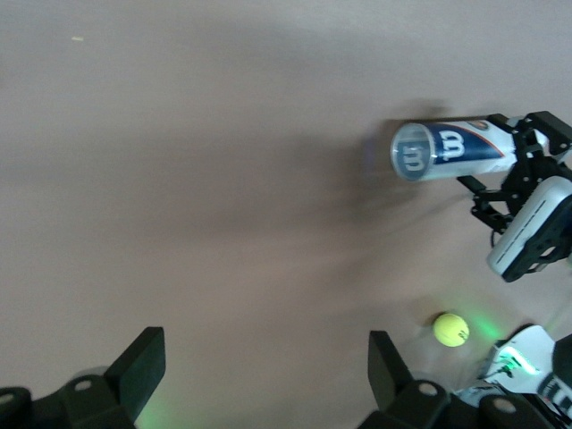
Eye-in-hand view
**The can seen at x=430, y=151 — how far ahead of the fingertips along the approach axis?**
0.23 meters ahead.

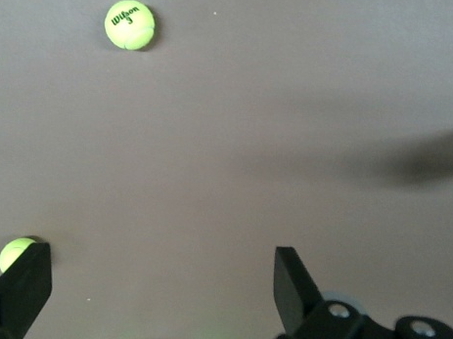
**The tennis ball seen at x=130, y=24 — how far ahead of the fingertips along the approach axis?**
0.36 meters ahead.

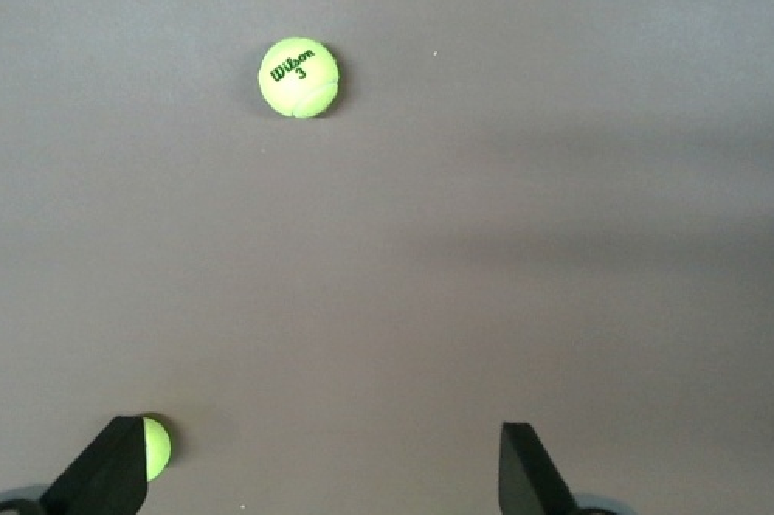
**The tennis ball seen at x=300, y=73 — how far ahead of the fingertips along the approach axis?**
0.35 meters ahead.

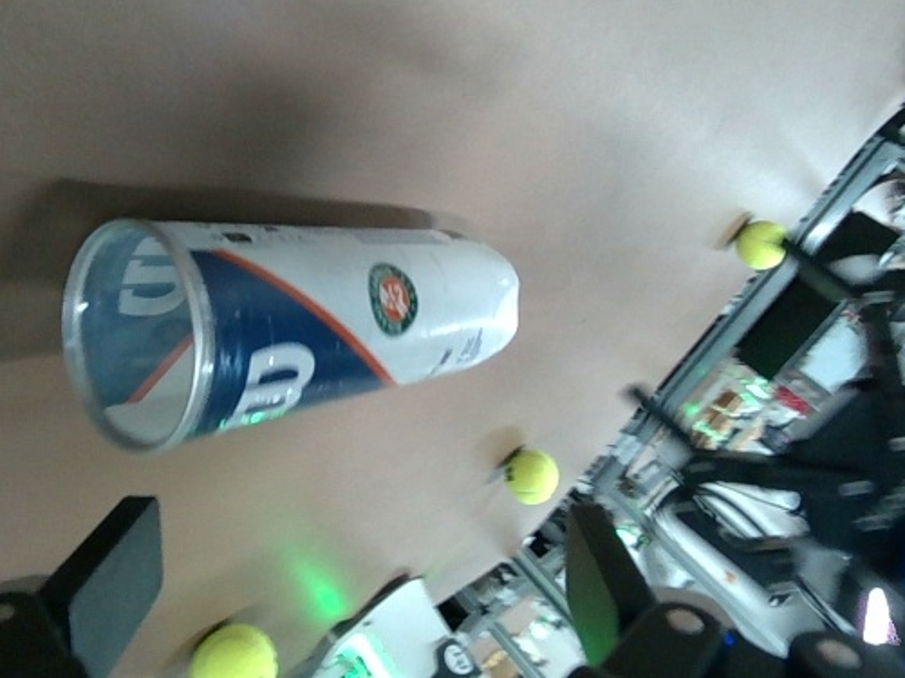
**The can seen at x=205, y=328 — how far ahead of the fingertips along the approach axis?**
0.04 meters ahead.

